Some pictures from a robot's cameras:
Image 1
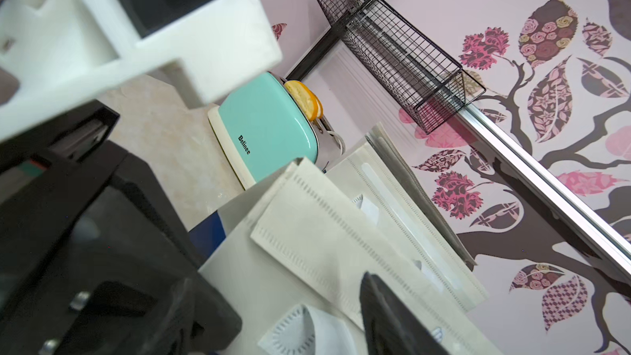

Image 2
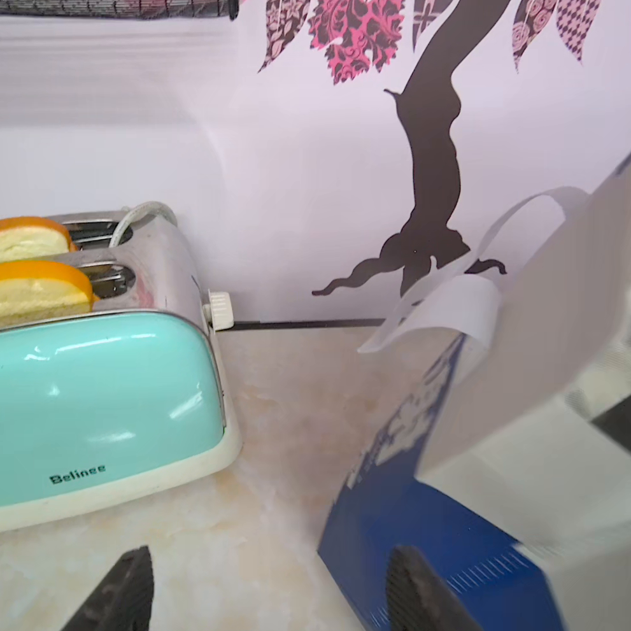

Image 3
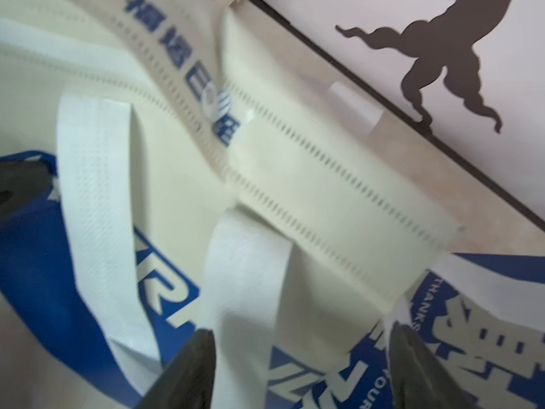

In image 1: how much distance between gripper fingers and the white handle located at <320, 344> 45 mm
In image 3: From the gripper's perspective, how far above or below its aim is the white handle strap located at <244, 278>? 11 mm up
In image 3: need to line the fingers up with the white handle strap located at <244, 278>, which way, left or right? left
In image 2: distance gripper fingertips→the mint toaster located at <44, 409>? 255 mm
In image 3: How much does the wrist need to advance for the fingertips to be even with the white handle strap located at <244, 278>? 14 mm
